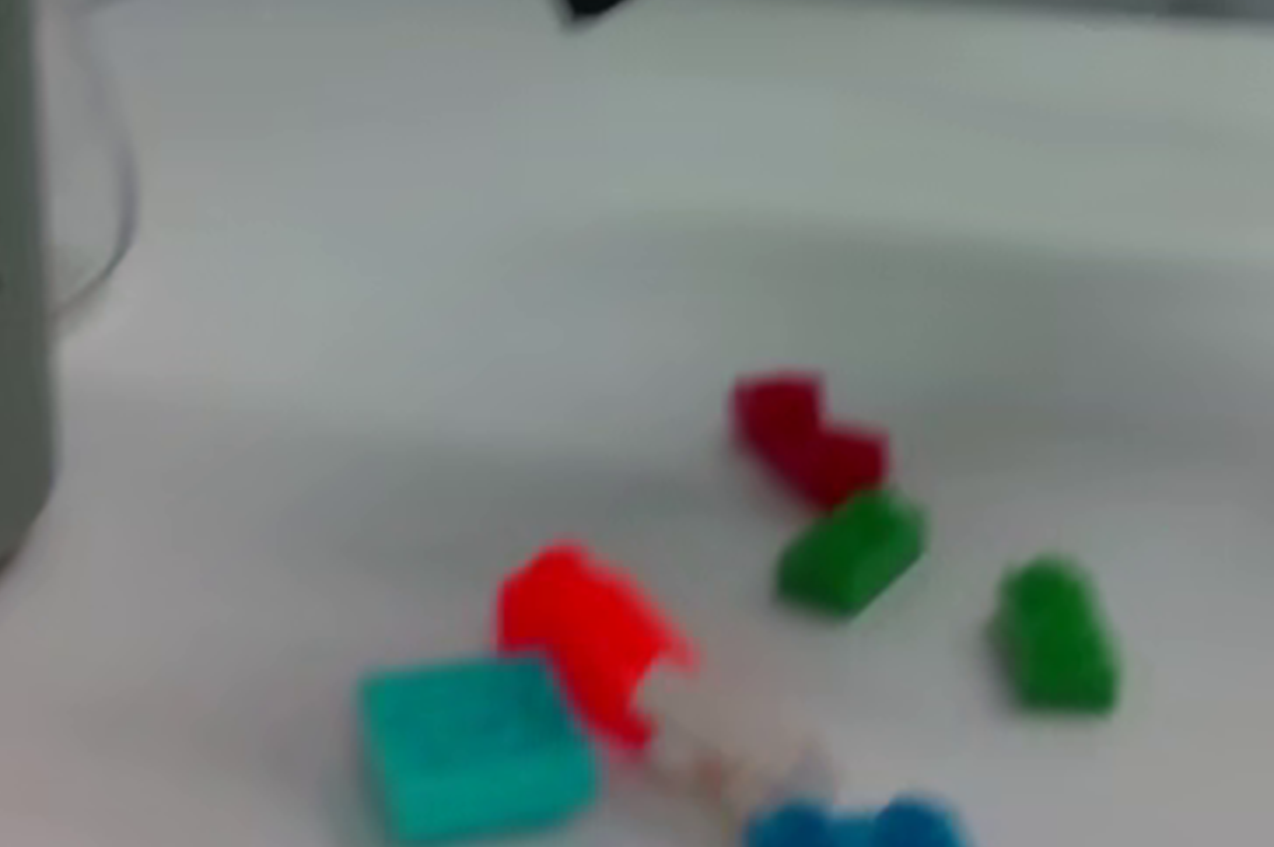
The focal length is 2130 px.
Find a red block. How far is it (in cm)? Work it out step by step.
Pixel: (575, 607)
Opposite edges: (563, 678), (638, 589)
Apparent size = √((638 - 563)² + (678 - 589)²) = 116 px
Actual size ≈ 2.0 cm
Depth = focal length × actual size / apparent size = 2130 × 2.0 / 116 = 36.7 cm
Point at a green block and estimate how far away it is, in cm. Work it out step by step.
Pixel: (838, 568)
Opposite edges: (819, 518), (885, 591)
Apparent size = √((885 - 819)² + (591 - 518)²) = 98 px
Actual size ≈ 1.7 cm
Depth = focal length × actual size / apparent size = 2130 × 1.7 / 98 = 36.9 cm
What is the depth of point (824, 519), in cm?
39.7
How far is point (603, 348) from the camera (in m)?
0.505
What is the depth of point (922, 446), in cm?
45.3
